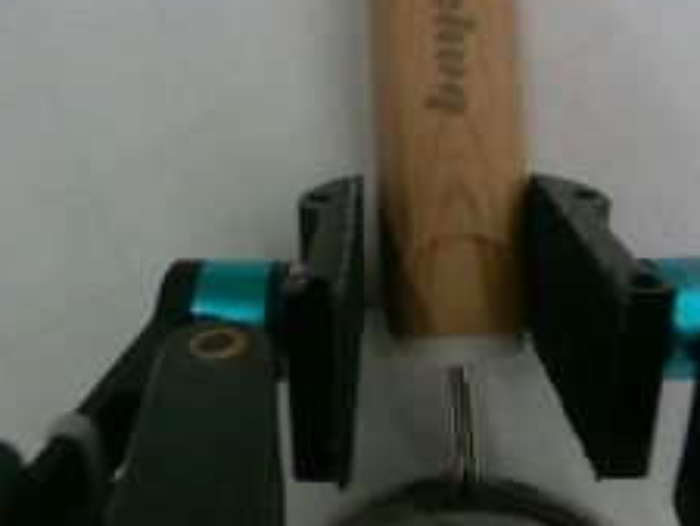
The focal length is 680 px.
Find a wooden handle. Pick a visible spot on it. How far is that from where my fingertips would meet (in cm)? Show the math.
Where the fingertips would meet: pixel (428, 247), depth ~ 11.2 cm
Wooden handle: pixel (452, 175), depth ~ 8.6 cm
Forward = object depth - fingertip depth = 8.6 - 11.2 = -2.6 cm
Right of the fingertips ~ 0.1 cm
Down from the fingertips ~ -1.1 cm
Distance = sqrt(forward**2 + right**2 + down**2) = sqrt((-2.6)**2 + 0.1**2 + (-1.1)**2) = 2.8 cm
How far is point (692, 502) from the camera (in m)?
0.07
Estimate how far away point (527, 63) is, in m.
0.12
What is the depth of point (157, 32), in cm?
12.2
